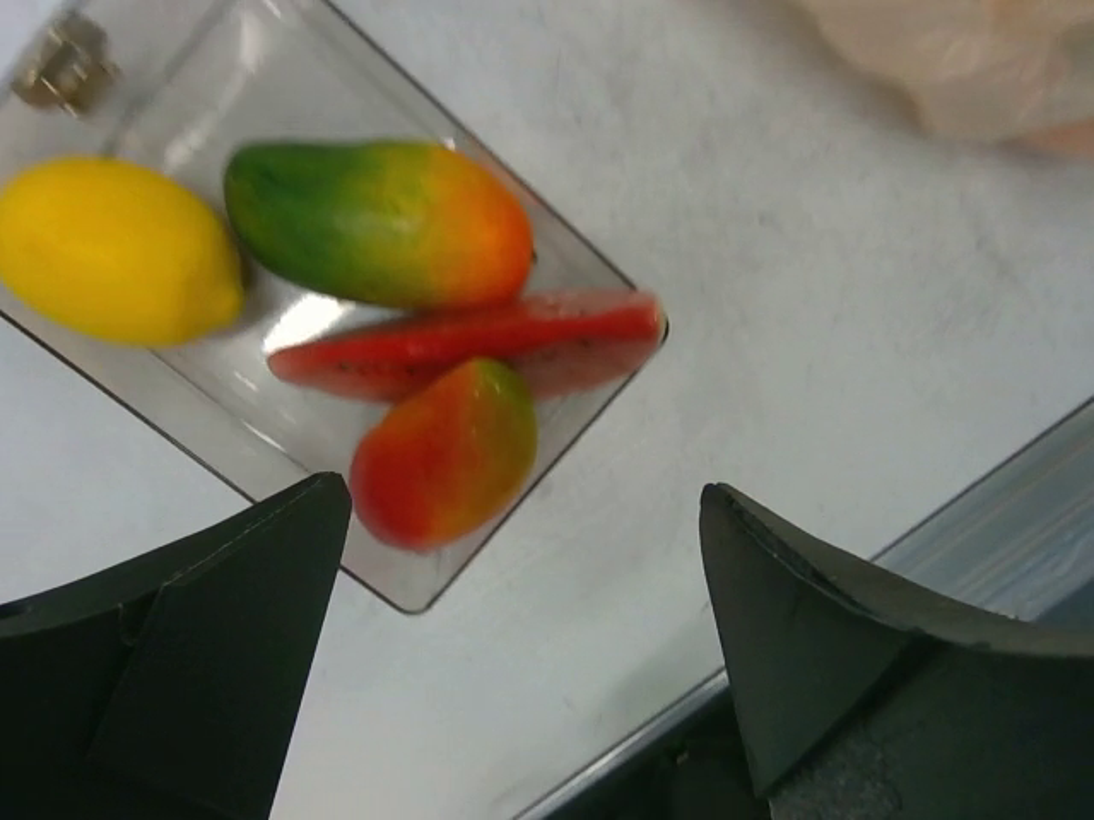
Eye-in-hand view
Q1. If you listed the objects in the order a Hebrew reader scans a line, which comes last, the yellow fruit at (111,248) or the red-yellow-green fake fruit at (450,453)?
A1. the yellow fruit

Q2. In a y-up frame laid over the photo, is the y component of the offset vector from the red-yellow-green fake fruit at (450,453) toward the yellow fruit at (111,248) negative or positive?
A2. positive

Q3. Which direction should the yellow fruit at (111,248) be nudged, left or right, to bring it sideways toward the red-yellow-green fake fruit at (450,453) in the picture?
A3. right

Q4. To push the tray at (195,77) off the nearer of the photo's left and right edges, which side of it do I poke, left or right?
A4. right

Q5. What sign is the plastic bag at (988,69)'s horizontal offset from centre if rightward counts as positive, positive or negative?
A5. positive

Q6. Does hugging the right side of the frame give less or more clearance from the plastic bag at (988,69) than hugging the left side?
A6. less

